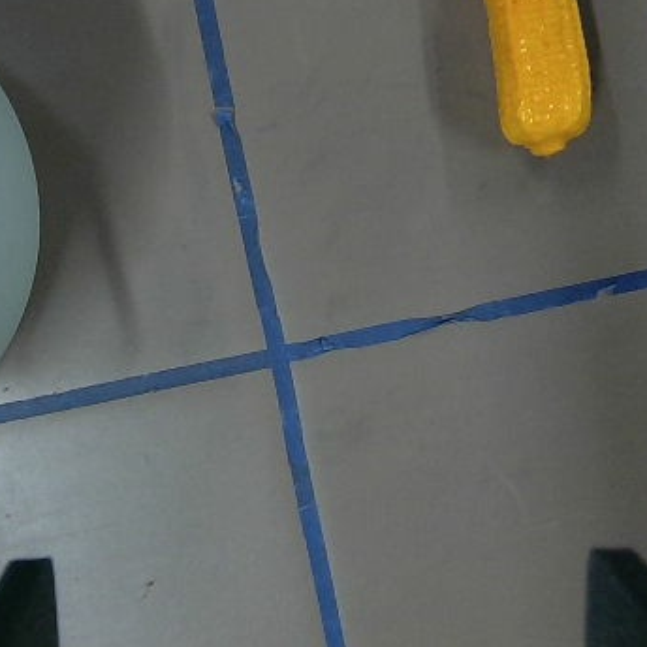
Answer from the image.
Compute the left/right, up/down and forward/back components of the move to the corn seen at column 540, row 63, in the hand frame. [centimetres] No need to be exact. Right 12 cm, up 13 cm, forward 26 cm
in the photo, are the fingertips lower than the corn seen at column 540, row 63 Yes
